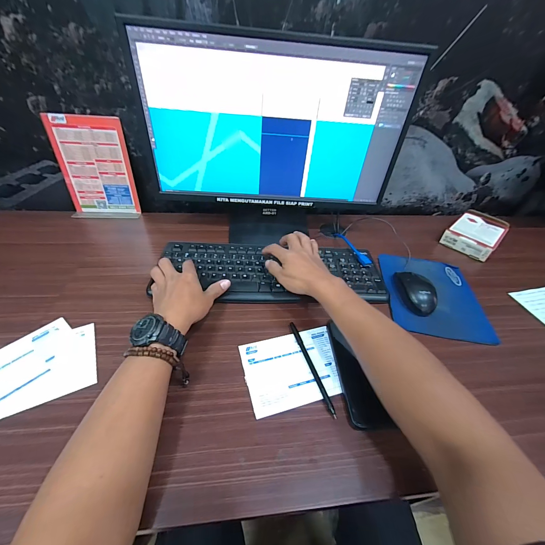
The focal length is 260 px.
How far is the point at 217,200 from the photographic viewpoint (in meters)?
0.583

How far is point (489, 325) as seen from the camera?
18.15 inches

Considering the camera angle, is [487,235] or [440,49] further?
[487,235]

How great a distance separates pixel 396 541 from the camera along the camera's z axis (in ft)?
1.436

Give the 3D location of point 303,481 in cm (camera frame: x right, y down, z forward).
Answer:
(3.4, 23.3, 29.4)

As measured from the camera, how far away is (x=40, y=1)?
43.8 centimetres

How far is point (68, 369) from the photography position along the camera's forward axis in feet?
1.181

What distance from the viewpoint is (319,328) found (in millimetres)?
439

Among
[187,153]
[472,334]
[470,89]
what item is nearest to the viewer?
[472,334]

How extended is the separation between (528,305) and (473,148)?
1.360ft

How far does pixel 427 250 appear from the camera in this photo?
0.686 m

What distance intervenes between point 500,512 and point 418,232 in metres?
0.614

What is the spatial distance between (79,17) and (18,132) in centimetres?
26.9

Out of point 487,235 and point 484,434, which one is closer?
point 484,434

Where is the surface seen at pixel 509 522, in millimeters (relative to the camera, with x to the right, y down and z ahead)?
(179, 188, 198)

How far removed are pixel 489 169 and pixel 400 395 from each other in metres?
0.756

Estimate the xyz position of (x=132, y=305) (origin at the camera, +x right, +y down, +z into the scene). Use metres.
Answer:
(-0.249, 0.059, 0.467)

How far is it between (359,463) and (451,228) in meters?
0.574

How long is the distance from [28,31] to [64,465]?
67.9cm

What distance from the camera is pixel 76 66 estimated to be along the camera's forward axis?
0.496 m

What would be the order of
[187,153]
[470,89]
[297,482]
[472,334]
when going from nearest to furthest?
[297,482] < [472,334] < [187,153] < [470,89]

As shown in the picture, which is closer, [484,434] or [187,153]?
[484,434]

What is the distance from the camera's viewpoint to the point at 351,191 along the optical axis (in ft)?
1.906
